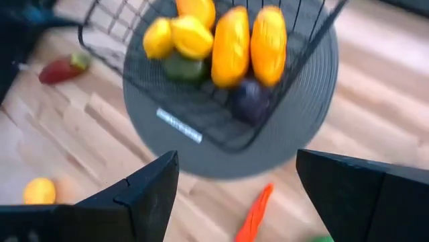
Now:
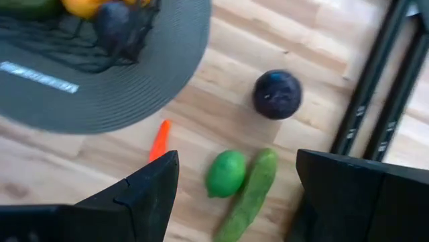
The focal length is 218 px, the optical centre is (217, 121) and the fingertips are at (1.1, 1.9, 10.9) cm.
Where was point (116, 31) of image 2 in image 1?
[247, 105]
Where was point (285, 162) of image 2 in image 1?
out of view
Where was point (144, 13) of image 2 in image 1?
[273, 98]
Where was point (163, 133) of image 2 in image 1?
[265, 195]
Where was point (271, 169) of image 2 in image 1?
out of view
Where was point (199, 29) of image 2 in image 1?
[319, 104]
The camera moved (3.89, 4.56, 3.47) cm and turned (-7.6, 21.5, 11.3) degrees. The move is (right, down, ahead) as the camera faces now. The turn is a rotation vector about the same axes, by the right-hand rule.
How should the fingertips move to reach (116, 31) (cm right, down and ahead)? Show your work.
Same point in image 1: (247, 105)
Lens distortion: small
Without the rotation = (247, 105) rotated by (7.6, -21.5, -11.3) degrees = (157, 77)
Disparity in y = 77 - 31 = 46 px
Pixels from centre = 77 - 121 = -44 px
Depth = (focal length * move down - pixels from centre * move ahead) / disparity = (218 * 4.56 - (-44) * 3.47) / 46 = (994.08 - (-152.68)) / 46 = 1146.76 / 46 = 24.9 cm
Right of the camera = (x - centre x) * depth / focal length = (116 - 217) * 24.9 / 218 = -11.5 cm
Down from the camera = (y - centre y) * depth / focal length = (31 - 121) * 24.9 / 218 = -10.3 cm
From the fingertips = (right, down, depth) - fingertips = (-11.5, -10.3, 24.9) - (1.1, 1.9, 10.9) = (-12.6, -12.2, 14.0) cm
Between the fingers? no
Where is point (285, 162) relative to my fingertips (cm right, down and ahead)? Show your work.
Same point in image 1: out of view, so can't triangulate
Depth ~ 33.5 cm
Right of the camera ~ 10.6 cm
Down from the camera ~ 6.3 cm
From the fingertips = (right, down, depth) - fingertips = (10.6, 6.3, 33.5) - (1.1, 1.9, 10.9) = (9.5, 4.4, 22.6) cm
Between the fingers? no
